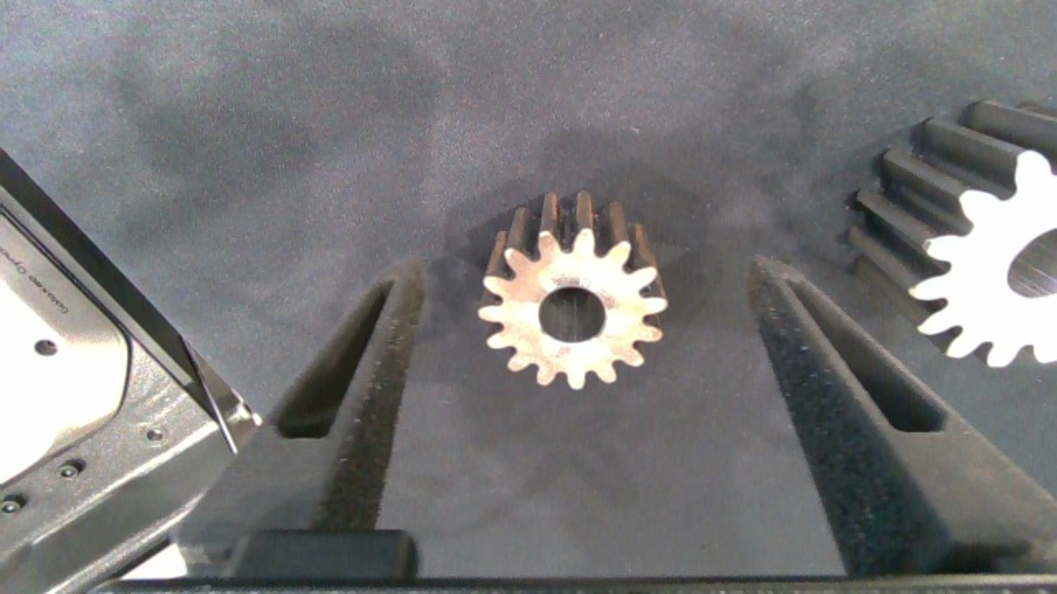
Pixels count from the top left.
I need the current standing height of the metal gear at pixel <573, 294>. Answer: 1.1 in
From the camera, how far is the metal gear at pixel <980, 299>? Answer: 4.1 in
